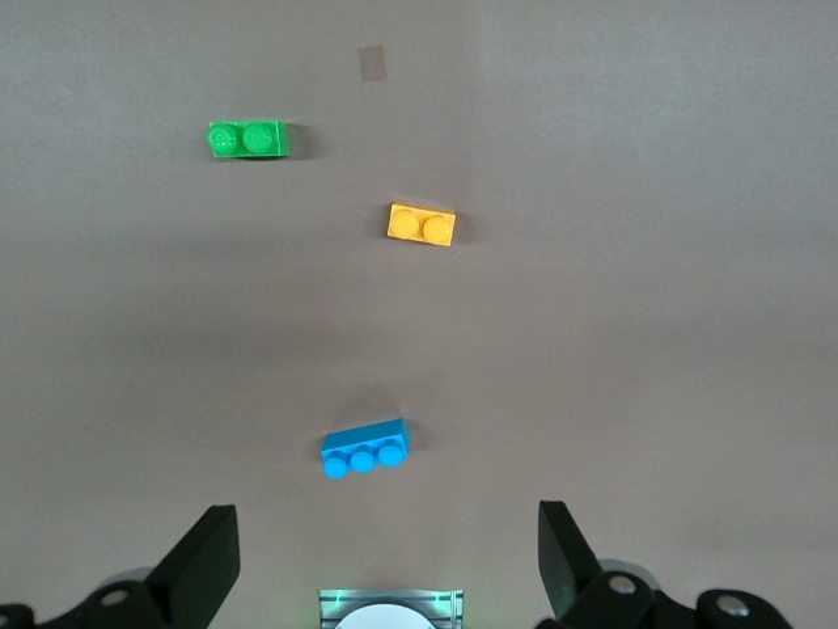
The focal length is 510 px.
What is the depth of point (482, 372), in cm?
58.2
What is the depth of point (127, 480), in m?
0.624
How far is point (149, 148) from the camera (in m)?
0.504
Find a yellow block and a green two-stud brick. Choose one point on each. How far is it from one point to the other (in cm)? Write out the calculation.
Yellow block: pixel (411, 223), depth: about 48.5 cm
Green two-stud brick: pixel (252, 138), depth: about 45.1 cm
Offset in the image plane: about 15.8 cm
Depth offset = 48.5 - 45.1 = 3.4 cm
Straight-line distance = sqrt(offset in the image plane^2 + depth offset^2) = sqrt(15.8^2 + 3.4^2) = 16.2 cm
